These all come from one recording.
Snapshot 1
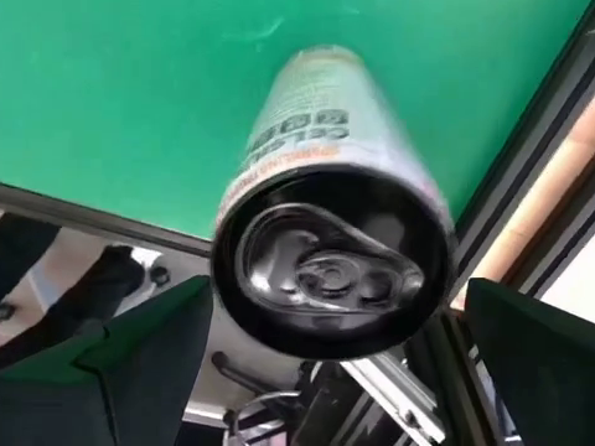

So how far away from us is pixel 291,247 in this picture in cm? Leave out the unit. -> 8.8
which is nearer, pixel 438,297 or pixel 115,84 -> pixel 438,297
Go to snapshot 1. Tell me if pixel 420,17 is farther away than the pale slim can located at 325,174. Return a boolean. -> true
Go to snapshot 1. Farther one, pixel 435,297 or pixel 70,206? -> pixel 70,206
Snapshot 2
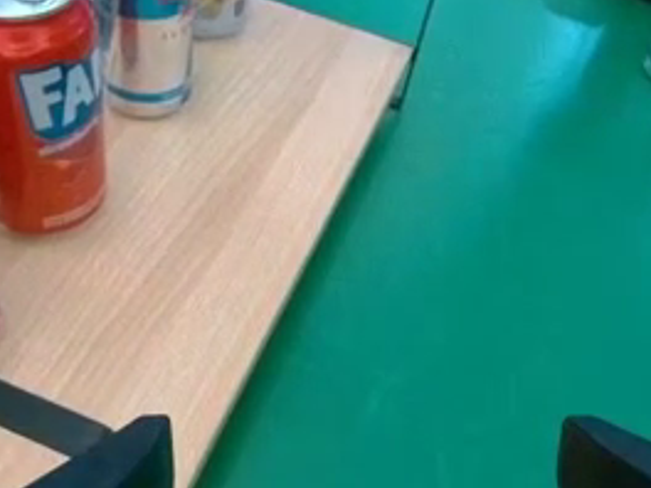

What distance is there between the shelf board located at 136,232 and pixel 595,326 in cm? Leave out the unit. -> 28.5
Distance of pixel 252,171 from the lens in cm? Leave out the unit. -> 45.5
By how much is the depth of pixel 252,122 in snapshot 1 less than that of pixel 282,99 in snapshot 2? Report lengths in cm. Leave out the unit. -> 27.3
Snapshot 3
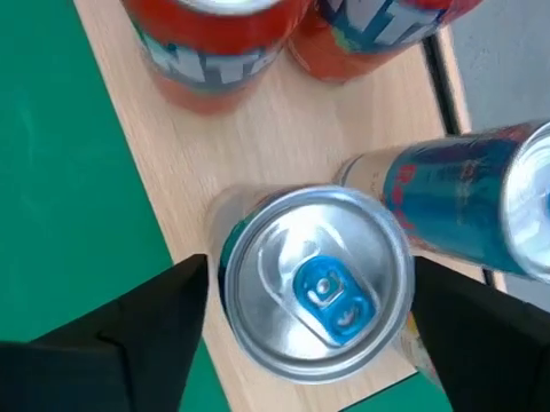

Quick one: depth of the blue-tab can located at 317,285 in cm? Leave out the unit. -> 9.2
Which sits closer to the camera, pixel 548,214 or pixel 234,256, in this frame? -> pixel 234,256
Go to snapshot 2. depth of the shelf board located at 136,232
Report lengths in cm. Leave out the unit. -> 41.0
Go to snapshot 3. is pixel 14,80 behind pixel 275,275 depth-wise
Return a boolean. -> true
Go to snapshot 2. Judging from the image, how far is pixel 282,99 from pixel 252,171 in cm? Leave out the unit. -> 6.7
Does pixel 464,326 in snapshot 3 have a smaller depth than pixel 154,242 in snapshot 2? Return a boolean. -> true
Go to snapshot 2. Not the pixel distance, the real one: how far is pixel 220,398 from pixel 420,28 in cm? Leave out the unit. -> 41.8
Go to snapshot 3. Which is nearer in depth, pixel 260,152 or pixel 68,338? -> pixel 68,338
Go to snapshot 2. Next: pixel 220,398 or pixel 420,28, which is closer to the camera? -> pixel 220,398
